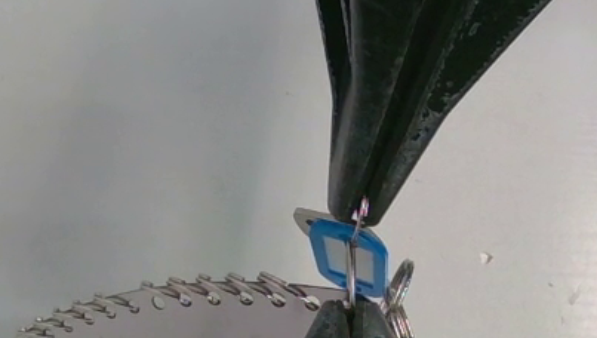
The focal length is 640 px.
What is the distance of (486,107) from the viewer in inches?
11.72

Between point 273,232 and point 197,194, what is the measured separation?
4.0cm

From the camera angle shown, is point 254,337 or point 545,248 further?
point 545,248

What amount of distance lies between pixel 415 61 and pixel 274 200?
0.17 m

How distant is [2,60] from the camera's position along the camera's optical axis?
344mm

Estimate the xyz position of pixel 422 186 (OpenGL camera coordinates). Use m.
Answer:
(0.056, -0.008, -0.281)

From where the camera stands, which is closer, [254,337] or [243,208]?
[254,337]

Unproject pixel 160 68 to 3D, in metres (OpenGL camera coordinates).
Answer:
(-0.067, 0.048, -0.330)

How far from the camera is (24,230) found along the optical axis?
0.29m

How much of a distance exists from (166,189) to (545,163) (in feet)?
0.56

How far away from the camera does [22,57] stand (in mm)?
343

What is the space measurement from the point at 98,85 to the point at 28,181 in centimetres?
5.8

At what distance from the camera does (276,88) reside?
0.32 metres

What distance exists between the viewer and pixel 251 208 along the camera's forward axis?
0.29m

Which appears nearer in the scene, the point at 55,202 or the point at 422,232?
the point at 422,232

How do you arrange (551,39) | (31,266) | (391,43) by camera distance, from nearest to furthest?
(391,43) < (31,266) < (551,39)

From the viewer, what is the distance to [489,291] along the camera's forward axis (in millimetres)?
254

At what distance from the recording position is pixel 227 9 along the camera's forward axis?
1.128 ft

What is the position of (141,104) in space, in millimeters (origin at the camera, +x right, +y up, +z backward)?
(-74, 30, -321)

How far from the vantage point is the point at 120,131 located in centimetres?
31.4

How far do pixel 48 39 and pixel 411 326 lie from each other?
0.23 meters

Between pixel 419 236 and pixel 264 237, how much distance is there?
6.7cm

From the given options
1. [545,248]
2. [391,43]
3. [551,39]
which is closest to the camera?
[391,43]
